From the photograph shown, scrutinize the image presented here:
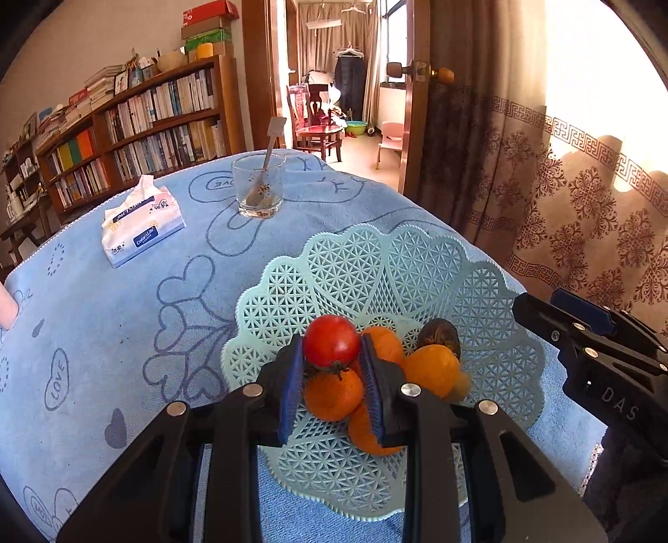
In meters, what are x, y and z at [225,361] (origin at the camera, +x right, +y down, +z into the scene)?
(-0.062, 0.051, 0.137)

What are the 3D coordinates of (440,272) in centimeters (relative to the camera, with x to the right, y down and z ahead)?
(9.4, -0.2, 20.8)

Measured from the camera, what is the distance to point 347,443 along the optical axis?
0.141m

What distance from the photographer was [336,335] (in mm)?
110

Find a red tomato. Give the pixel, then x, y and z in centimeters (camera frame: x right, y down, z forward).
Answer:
(331, 340), at (0.0, 2.8, 10.9)

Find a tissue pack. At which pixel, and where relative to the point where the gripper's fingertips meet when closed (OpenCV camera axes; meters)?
[140,221], offset (-0.255, -0.106, 0.138)

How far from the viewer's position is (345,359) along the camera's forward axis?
0.109 metres

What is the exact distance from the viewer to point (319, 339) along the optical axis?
4.35 inches

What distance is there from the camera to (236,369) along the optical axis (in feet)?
0.466

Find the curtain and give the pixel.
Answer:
(584,201)

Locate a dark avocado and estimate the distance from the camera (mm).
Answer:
(439, 332), 169 mm

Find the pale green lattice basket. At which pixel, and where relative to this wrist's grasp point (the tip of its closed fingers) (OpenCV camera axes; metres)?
(375,267), offset (0.039, -0.042, 0.091)

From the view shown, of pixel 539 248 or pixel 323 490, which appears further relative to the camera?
pixel 539 248

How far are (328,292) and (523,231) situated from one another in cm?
61.8

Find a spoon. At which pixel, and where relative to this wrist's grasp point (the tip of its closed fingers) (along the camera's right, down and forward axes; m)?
[269, 153], offset (-0.089, -0.208, 0.200)

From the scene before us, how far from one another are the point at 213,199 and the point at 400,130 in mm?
2704

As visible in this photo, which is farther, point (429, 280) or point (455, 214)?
point (455, 214)

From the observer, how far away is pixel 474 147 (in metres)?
0.766

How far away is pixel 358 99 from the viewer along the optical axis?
3.682 meters

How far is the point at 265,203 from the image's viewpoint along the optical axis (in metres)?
0.324

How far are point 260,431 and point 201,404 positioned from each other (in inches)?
5.31

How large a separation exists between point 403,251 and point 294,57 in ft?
15.382

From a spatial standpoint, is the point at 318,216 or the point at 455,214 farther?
the point at 455,214
